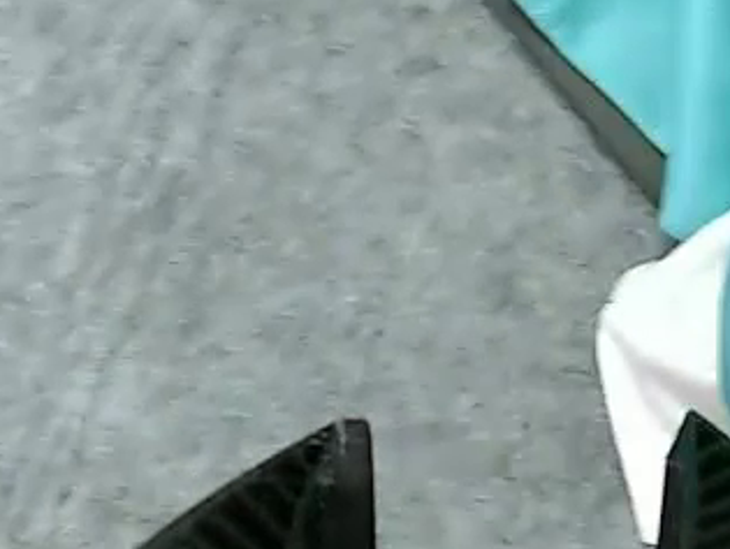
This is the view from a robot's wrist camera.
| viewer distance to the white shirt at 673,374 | 235 millimetres |
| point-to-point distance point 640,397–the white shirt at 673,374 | 10 millimetres |
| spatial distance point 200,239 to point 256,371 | 35 millimetres |
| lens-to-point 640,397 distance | 241 millimetres |
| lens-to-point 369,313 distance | 257 millimetres |
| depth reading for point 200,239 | 259 millimetres |
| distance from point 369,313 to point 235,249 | 37 millimetres |
